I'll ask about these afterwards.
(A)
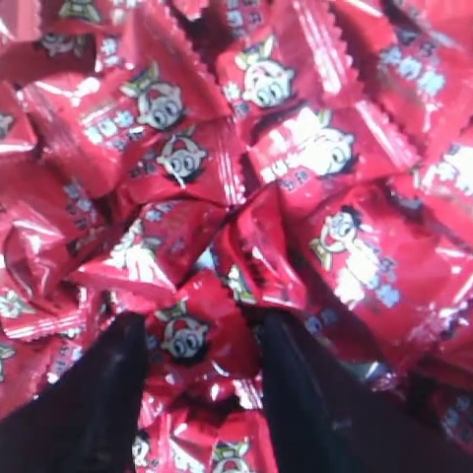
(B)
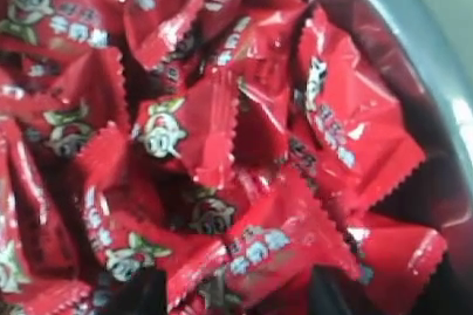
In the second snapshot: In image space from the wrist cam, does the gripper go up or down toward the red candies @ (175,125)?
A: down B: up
B
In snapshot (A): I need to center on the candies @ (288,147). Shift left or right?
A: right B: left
A
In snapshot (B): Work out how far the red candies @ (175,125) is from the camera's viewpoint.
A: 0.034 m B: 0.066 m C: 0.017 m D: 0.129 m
D
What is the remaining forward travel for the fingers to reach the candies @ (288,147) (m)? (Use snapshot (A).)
0.008 m
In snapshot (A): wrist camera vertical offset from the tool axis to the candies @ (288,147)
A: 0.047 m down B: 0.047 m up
B
